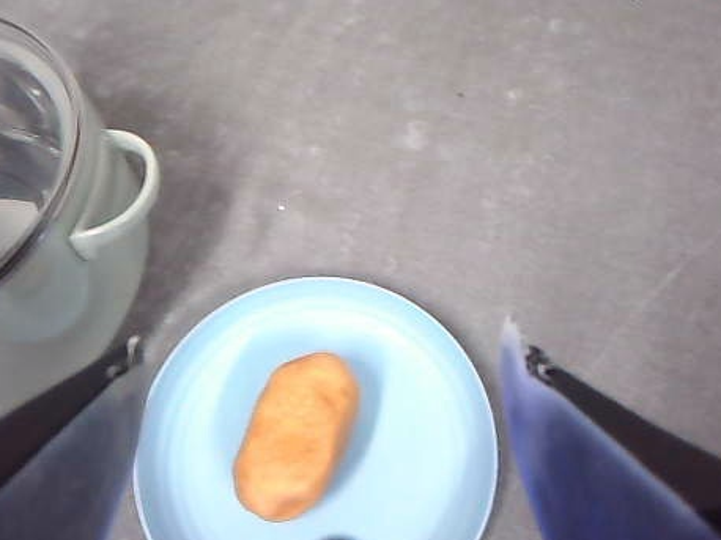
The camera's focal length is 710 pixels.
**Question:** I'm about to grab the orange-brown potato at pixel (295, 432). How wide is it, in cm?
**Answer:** That'd be about 5.1 cm.

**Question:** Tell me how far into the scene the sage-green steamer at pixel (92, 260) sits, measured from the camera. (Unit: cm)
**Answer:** 37.9 cm, roughly.

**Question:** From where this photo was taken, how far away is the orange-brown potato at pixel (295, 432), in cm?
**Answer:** Approximately 35.9 cm.

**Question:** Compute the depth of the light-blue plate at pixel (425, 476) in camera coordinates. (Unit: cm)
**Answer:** 39.5 cm.

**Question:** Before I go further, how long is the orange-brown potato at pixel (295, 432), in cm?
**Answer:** I make the orange-brown potato at pixel (295, 432) about 9.0 cm.

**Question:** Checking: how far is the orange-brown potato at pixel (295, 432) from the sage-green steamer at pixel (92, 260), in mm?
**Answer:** About 140 mm.

